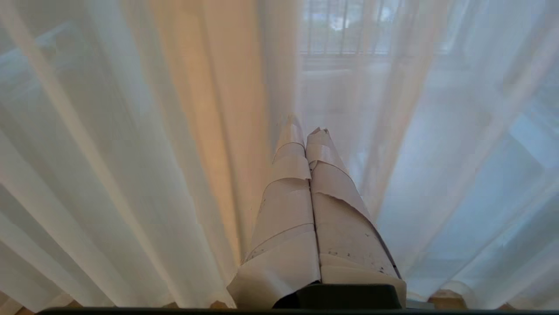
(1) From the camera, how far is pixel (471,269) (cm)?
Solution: That's 97.8 centimeters.
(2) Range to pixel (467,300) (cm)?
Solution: Looks like 109.7 centimeters.
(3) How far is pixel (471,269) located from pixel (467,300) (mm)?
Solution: I'd say 215 millimeters.
